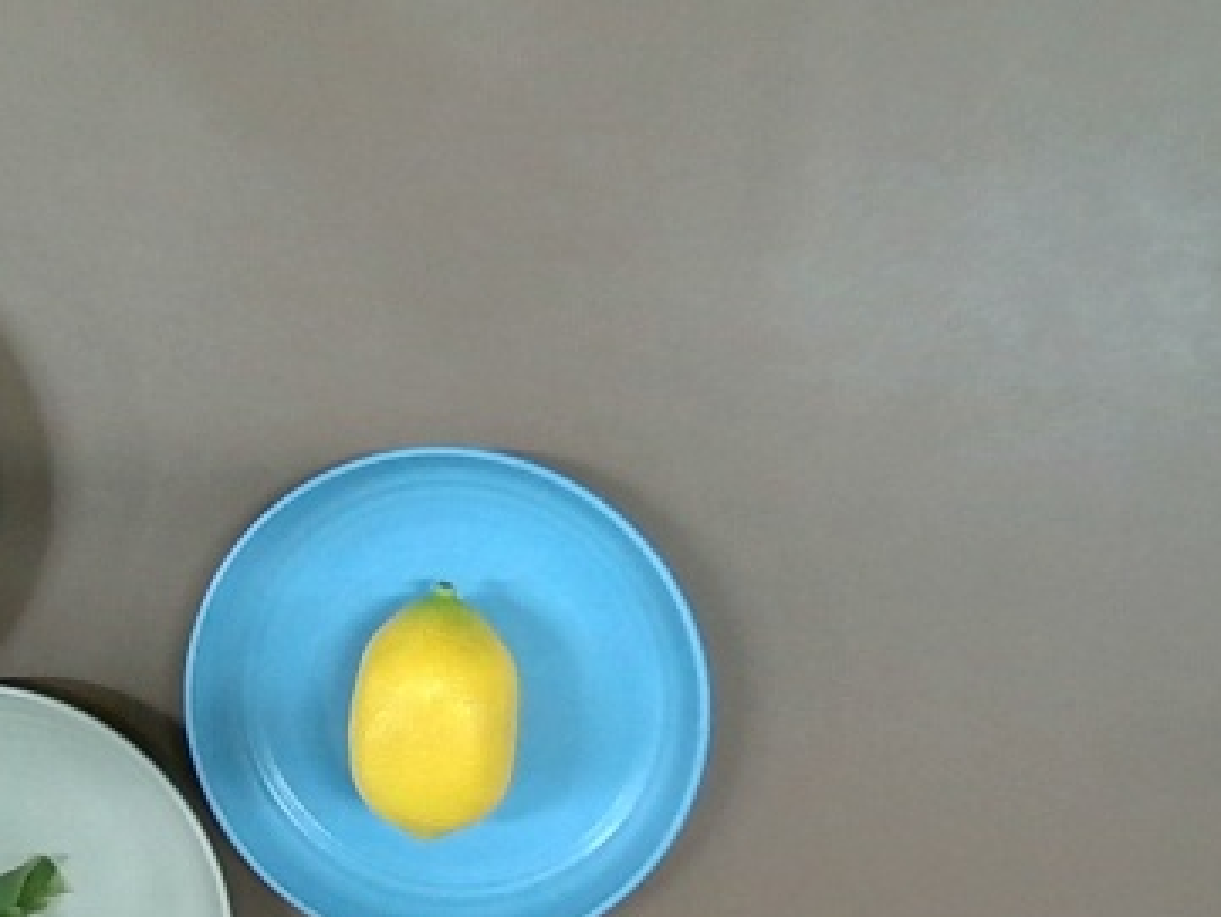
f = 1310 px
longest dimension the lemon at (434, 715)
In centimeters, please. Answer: 9.2 cm
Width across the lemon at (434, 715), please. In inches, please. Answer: 2.3 in
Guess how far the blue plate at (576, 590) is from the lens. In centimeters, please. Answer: 50.5 cm
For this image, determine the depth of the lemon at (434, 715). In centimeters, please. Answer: 46.0 cm
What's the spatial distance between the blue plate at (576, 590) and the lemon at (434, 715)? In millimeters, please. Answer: 80 mm
